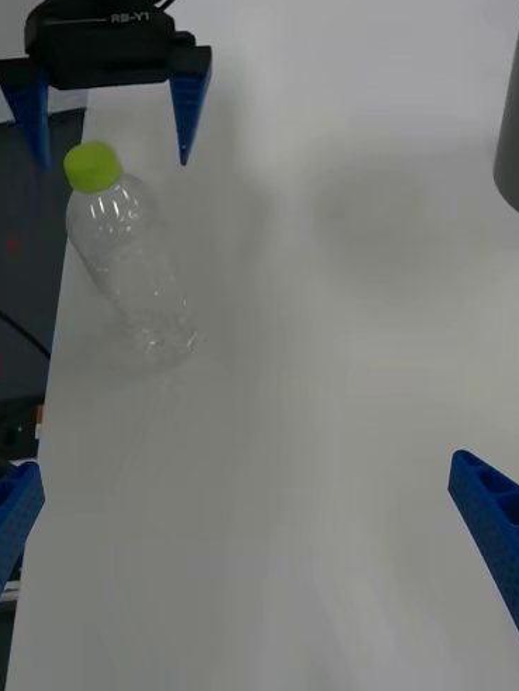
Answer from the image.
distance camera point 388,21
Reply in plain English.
The camera sees point 388,21 at a depth of 694 millimetres.
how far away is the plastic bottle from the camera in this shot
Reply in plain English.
As far as I can tell, the plastic bottle is 336 millimetres from the camera.
